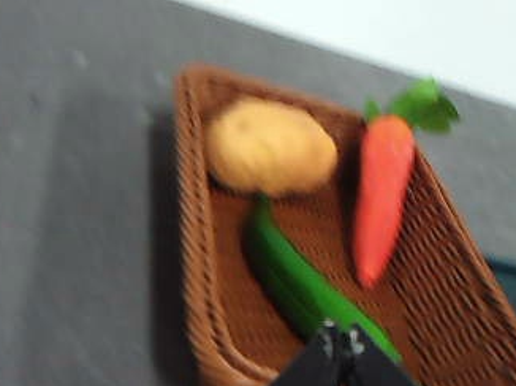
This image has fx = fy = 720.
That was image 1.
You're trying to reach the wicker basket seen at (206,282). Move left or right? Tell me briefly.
The wicker basket seen at (206,282)? left.
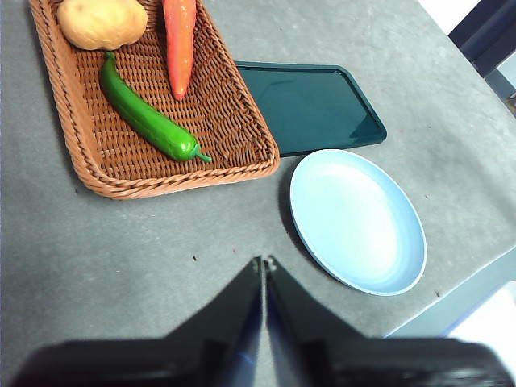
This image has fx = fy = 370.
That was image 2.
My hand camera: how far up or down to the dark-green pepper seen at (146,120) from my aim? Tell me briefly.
Estimate: 1.3 centimeters up.
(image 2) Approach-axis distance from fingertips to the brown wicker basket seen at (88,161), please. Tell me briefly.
Close to 16.3 centimeters.
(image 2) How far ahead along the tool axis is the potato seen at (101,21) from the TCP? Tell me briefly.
30.8 centimeters ahead.
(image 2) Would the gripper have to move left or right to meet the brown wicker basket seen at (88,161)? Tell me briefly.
Left, as far as I can tell.
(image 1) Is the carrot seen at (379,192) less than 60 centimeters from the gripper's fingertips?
Yes.
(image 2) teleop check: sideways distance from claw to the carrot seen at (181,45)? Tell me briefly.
That's 9.7 centimeters to the left.
